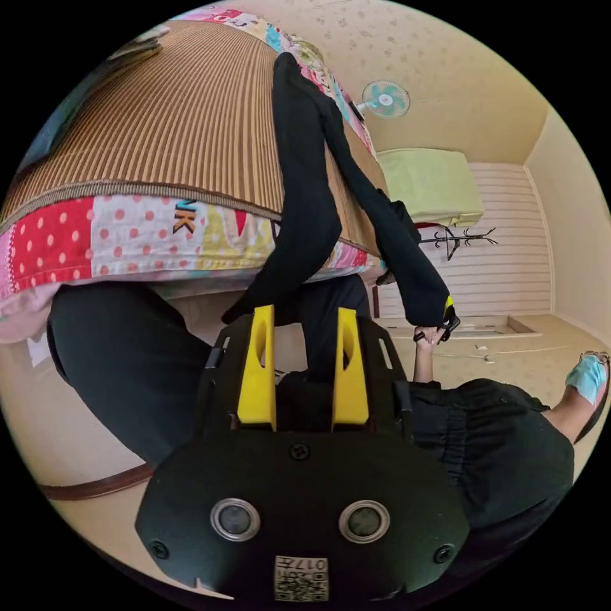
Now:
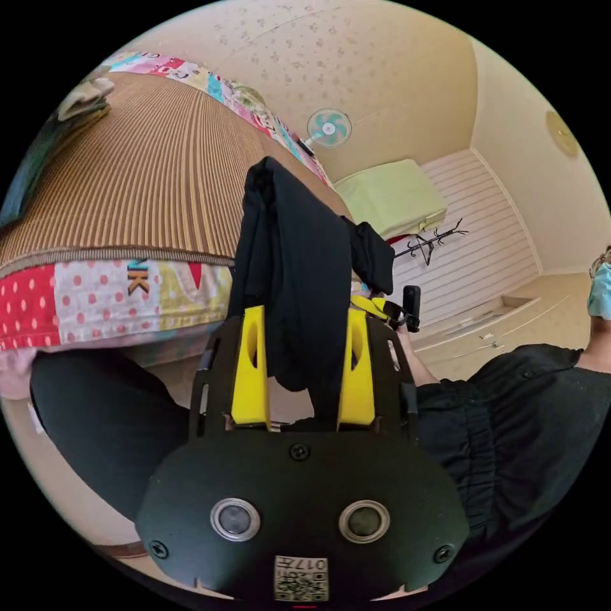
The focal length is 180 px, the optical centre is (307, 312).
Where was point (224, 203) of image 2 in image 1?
[274, 156]
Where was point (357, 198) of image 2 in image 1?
[397, 174]
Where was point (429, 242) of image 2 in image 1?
[457, 239]
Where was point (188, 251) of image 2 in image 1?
[236, 199]
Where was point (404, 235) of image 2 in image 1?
[434, 223]
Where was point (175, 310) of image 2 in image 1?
[214, 253]
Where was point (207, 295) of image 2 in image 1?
[246, 243]
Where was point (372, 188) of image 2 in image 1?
[415, 168]
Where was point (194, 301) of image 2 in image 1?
[233, 247]
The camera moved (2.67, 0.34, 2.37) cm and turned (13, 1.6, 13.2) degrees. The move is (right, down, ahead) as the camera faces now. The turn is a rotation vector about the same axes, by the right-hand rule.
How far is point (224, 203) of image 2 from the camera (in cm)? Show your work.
In image 1: (274, 156)
Lens distortion: too large to triangulate
Estimated depth: about 25.2 cm
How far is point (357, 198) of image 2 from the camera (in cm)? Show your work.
In image 1: (397, 174)
Lens distortion: too large to triangulate
Estimated depth: about 191.4 cm
